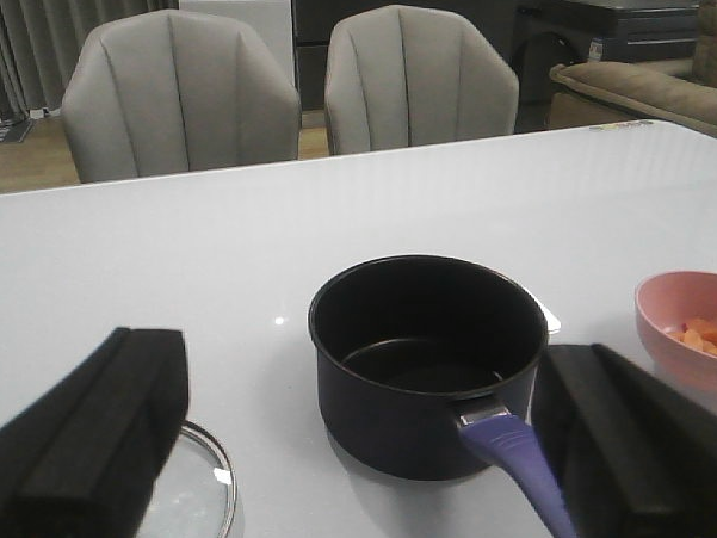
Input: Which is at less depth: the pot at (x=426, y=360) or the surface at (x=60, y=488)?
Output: the surface at (x=60, y=488)
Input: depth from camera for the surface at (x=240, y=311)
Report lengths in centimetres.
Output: 56.2 cm
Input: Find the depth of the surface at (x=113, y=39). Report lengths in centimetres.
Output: 112.5 cm
